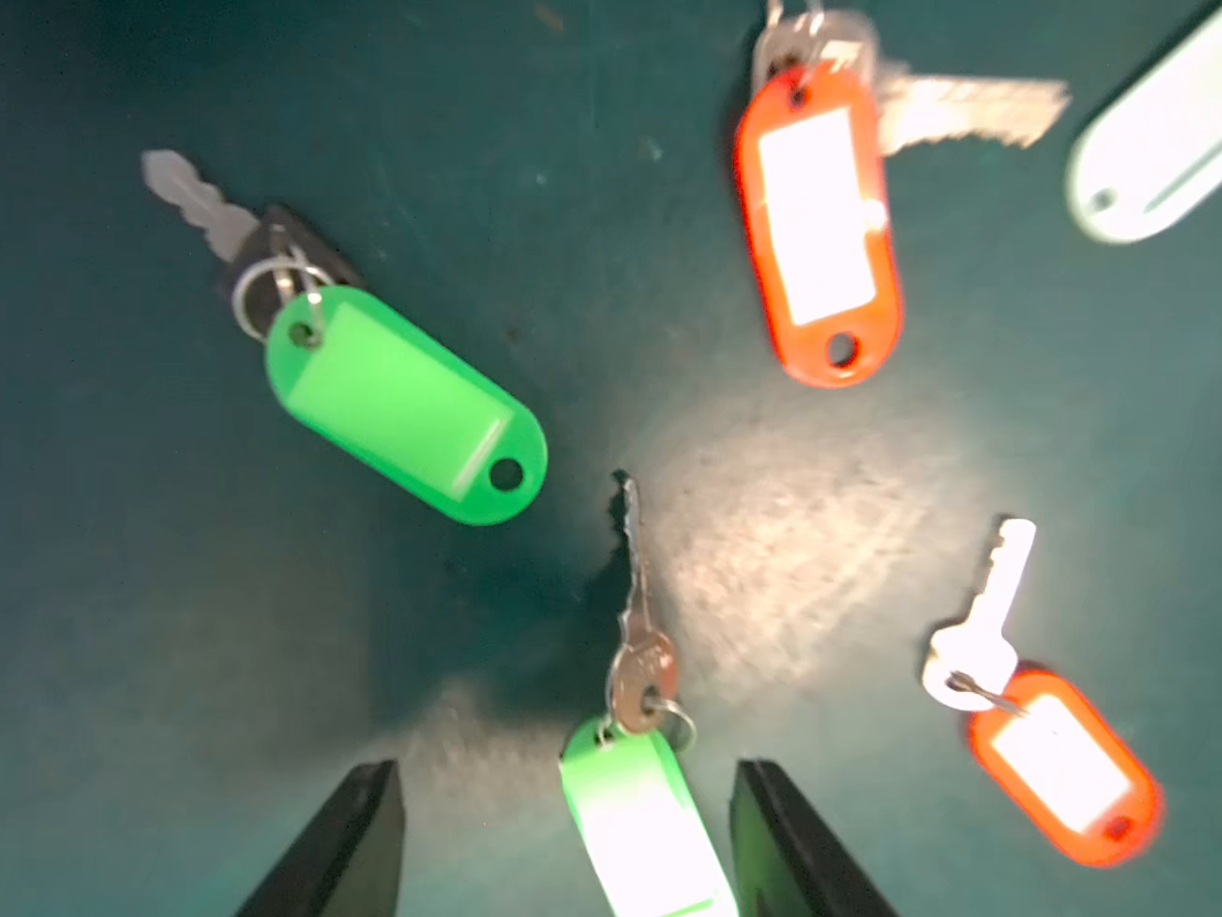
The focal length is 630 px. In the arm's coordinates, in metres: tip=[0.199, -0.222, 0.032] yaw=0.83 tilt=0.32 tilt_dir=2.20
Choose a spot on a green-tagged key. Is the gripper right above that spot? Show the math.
Green-tagged key: pixel (642, 830)
Where the gripper would land: (562, 665)
Offset right in the picture ~ 0.013 m
Offset up in the picture ~ -0.026 m
Picture right, in the arm's axes = (cos(yaw), sin(yaw)) = (cos(0.83), sin(0.83)) = (0.675, 0.738)
Picture up, in the arm's axes = (-sin(yaw), cos(yaw)) = (-0.738, 0.675)
Move = offset right * picture right + offset up * picture up = 0.013 * (0.675, 0.738) + (-0.026) * (-0.738, 0.675) = (0.028, -0.008) m
Target = tip + move = (0.199, -0.222) + (0.028, -0.008) = (0.227, -0.230) m
Distance to move = sqrt(0.028**2 + (-0.008)**2) = 0.029 m
Lined up (within 0.02 m)? 0.029 >= 0.02, so no
